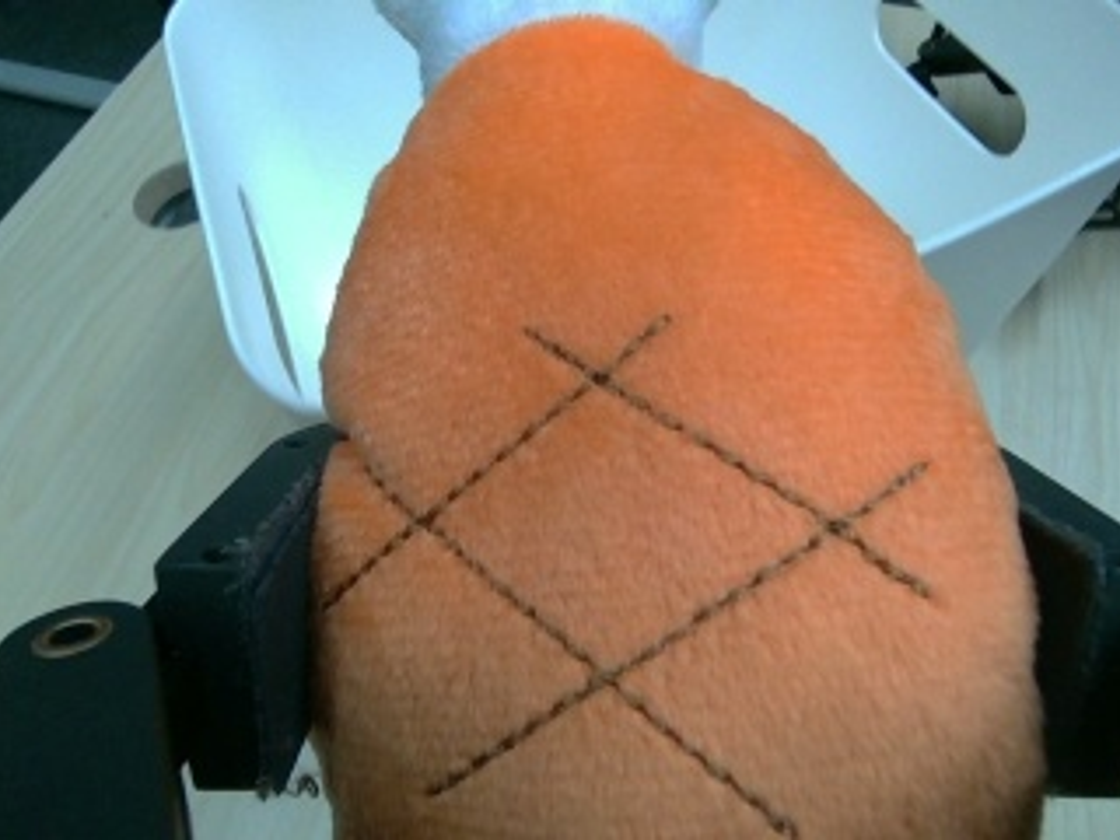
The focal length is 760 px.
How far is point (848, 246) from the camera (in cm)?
6.9
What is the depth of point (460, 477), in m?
0.068
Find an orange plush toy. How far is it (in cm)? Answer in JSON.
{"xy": [659, 526], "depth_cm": 6.3}
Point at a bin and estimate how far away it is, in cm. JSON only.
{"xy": [253, 159], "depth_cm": 27.2}
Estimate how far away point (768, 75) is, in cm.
34.1
